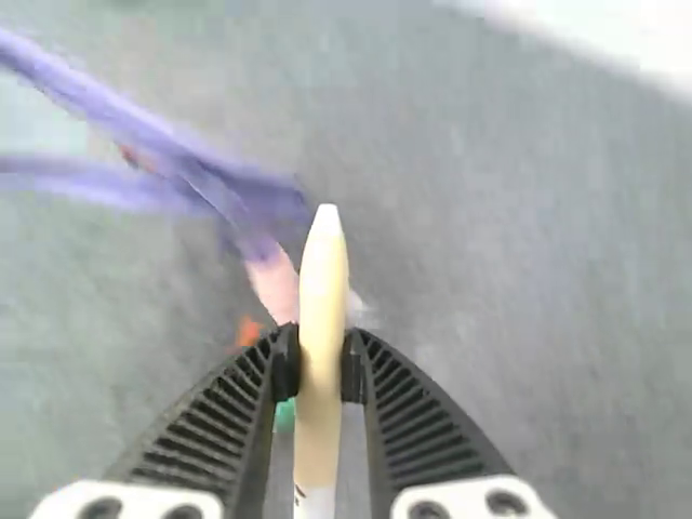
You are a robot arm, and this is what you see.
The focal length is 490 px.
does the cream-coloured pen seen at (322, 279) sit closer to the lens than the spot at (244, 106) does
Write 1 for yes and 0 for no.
1

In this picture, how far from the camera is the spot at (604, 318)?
31 cm

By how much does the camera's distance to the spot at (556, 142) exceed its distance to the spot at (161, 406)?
10 cm

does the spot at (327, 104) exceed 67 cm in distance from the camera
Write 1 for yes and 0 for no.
0

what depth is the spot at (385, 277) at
32 cm

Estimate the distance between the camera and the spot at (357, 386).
12 cm

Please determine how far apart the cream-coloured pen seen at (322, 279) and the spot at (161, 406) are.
21 cm

